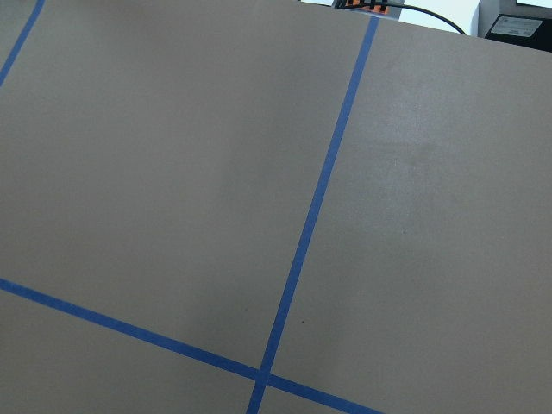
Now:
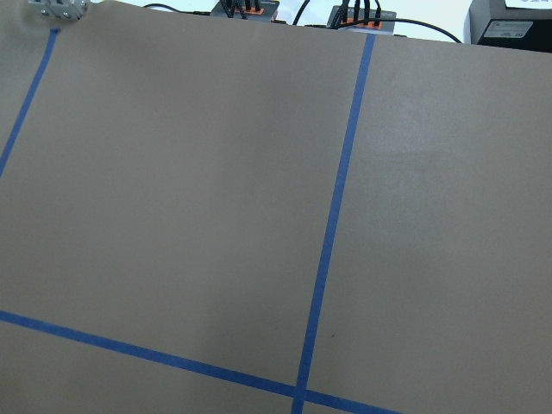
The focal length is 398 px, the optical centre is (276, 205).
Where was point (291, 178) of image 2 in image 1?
[277, 158]
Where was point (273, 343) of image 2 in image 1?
[242, 324]
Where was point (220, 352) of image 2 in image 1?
[186, 328]
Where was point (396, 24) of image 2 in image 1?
[403, 11]
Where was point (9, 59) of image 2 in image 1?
out of view
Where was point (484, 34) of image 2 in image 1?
[491, 30]
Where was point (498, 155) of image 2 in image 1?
[492, 154]
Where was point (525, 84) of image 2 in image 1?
[528, 83]
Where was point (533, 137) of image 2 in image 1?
[529, 139]
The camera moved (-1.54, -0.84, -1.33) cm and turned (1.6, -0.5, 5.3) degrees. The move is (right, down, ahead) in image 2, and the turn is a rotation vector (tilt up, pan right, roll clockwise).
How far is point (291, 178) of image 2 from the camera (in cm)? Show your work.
Match in image 1: (277, 158)
Lens distortion: small
Without the rotation = (277, 158) rotated by (-1.6, 0.5, -5.3) degrees = (277, 169)
Disparity in x = 277 - 291 = -14 px
Pixels from centre = 277 - 276 = 1 px
Depth = (focal length × move right - pixels from centre × move ahead) / disparity = (398 × (-1.54) - 1 × (-1.33)) / (-14) = (-612.92 - (-1.33)) / (-14) = -611.59 / (-14) = 43.7 cm
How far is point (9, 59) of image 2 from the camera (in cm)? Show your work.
Match in image 1: out of view, so can't triangulate
Estimated depth ≈ 51.8 cm
